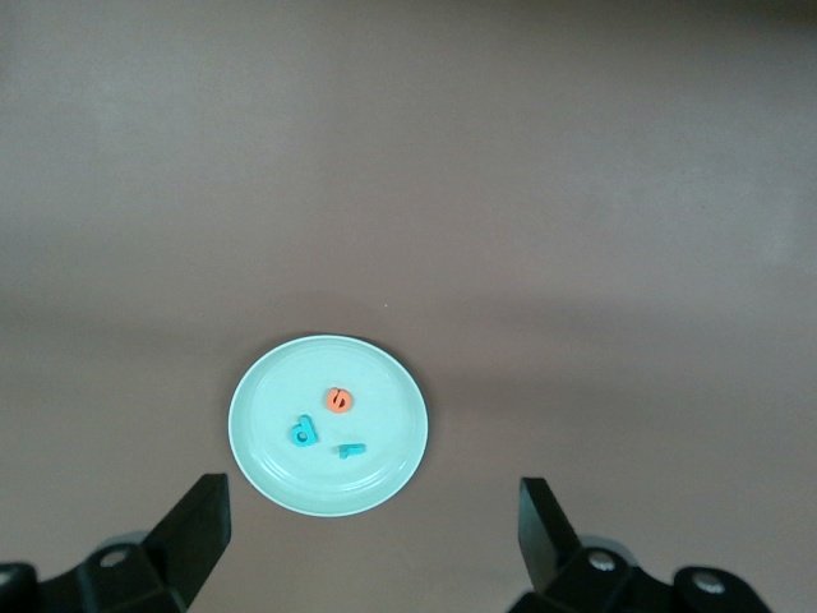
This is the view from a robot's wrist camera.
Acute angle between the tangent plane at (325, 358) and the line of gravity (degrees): 84 degrees
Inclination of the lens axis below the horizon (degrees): 78 degrees
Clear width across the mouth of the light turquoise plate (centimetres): 19 cm
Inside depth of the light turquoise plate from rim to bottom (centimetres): 2 cm
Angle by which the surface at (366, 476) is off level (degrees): 18 degrees
